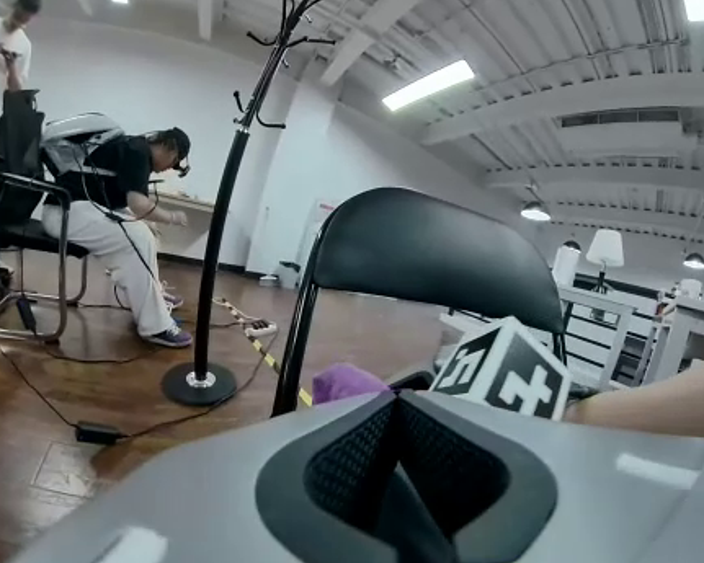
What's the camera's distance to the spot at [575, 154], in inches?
92.5
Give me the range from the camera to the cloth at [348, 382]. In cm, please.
25.0
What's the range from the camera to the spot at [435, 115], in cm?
316.1
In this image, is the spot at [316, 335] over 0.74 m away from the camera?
Yes
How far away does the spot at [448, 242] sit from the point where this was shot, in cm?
35.5
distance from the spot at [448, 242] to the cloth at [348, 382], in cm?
24.9
